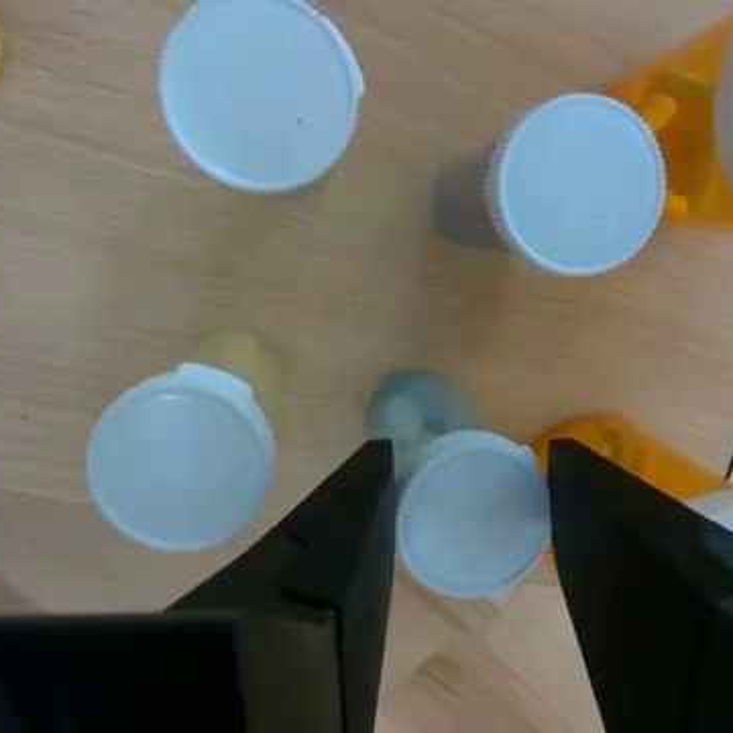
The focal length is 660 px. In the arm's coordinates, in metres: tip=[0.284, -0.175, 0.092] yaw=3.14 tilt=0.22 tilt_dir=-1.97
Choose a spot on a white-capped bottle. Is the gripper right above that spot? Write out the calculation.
White-capped bottle: pixel (471, 516)
Going straight down, the gripper lands at: (485, 474)
Offset right in the image ≈ -0.004 m
Offset up in the image ≈ -0.005 m
Image right, in the arm's axes = (cos(yaw), sin(yaw)) = (cos(3.14), sin(3.14)) = (-1.000, 0.002)
Image up, in the arm's axes = (-sin(yaw), cos(yaw)) = (-0.002, -1.000)
Move = offset right × image right + offset up × image up = -0.004 × (-1.000, 0.002) + (-0.005) × (-0.002, -1.000) = (0.004, 0.005) m
New position = tip + move = (0.284, -0.175) + (0.004, 0.005) = (0.288, -0.170) m
Length of the move = √(0.004² + 0.005²) = 0.006 m
Lined up (within 0.02 m)? 0.006 < 0.02, so yes
